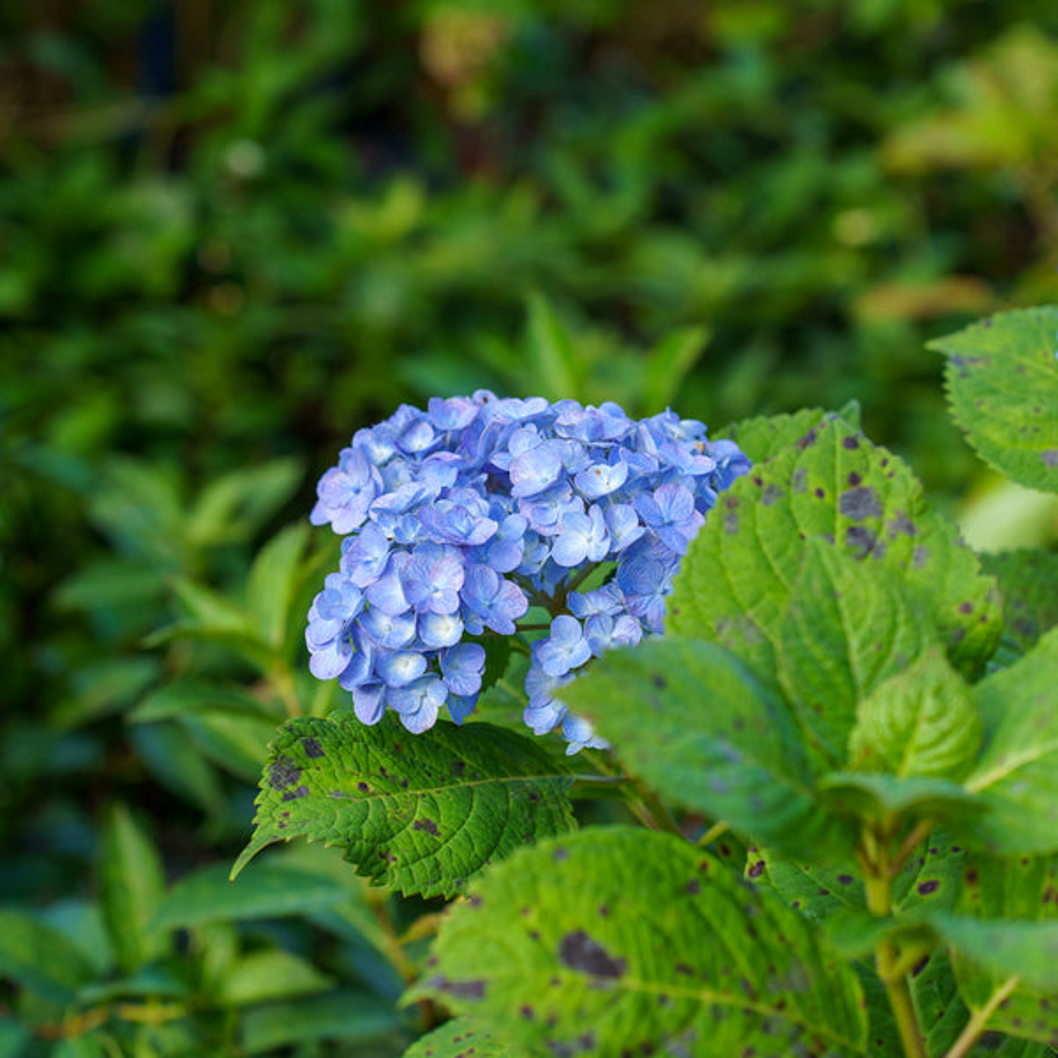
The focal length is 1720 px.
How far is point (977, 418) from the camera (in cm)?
64.7
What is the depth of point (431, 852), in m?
0.559
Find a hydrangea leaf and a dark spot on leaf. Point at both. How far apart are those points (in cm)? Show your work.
Hydrangea leaf: pixel (640, 954), depth ~ 48.3 cm
Dark spot on leaf: pixel (589, 956), depth ~ 47.9 cm
Offset across the image ~ 1.5 cm
Depth offset = 48.3 - 47.9 = 0.4 cm
Distance = sqrt(offset across the image**2 + depth offset**2) = sqrt(1.5**2 + 0.4**2) = 1.6 cm
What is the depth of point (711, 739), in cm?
48.8
